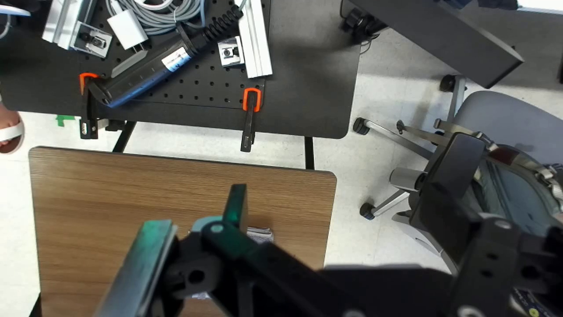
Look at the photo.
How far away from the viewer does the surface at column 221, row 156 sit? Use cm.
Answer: Around 134.7 cm
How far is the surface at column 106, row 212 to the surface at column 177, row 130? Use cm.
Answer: Around 67.2 cm
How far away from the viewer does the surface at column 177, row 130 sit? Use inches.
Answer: Around 51.7 in
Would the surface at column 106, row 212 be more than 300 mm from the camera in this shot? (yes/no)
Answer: Yes
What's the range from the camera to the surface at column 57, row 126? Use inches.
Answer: Around 51.4 in
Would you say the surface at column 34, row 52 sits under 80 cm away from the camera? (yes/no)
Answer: Yes
